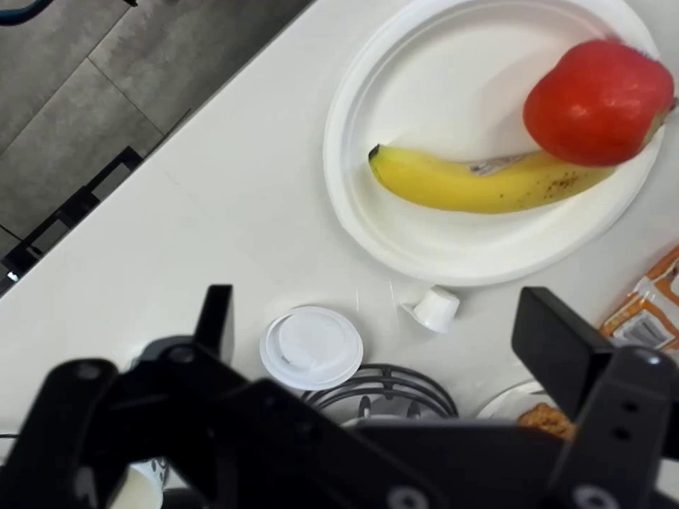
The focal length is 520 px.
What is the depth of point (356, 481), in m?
0.07
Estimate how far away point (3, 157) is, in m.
1.44
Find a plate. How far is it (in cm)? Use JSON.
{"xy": [447, 70], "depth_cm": 35.5}
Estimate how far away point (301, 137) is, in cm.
39.2
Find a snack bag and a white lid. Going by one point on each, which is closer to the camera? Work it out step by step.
Snack bag: pixel (668, 318), depth ≈ 39.8 cm
White lid: pixel (311, 346), depth ≈ 48.4 cm
Compare the depths: 39.8 < 48.4
Answer: snack bag
